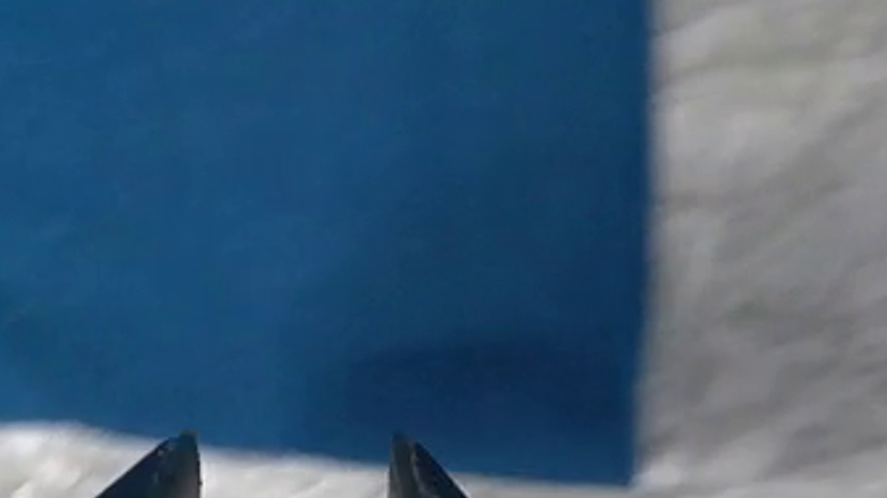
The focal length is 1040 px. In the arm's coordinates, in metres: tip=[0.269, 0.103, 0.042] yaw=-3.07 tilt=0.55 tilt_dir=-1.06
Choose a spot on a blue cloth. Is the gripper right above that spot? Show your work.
Blue cloth: at (122, 69)
Where the gripper would land: (342, 385)
Offset right in the picture ≈ -0.036 m
Offset up in the picture ≈ 0.052 m
Picture right, in the arm's axes = (cos(yaw), sin(yaw)) = (cos(-3.07), sin(-3.07)) = (-0.997, -0.072)
Picture up, in the arm's axes = (-sin(yaw), cos(yaw)) = (0.072, -0.997)
Move = offset right × picture right + offset up × picture up = -0.036 × (-0.997, -0.072) + 0.052 × (0.072, -0.997) = (0.040, -0.049) m
Goal = tip + move = (0.269, 0.103) + (0.040, -0.049) = (0.309, 0.054) m
Distance to move = √(0.040² + (-0.049)²) = 0.063 m
Lined up (within 0.02 m)? 0.063 ≥ 0.02, so no
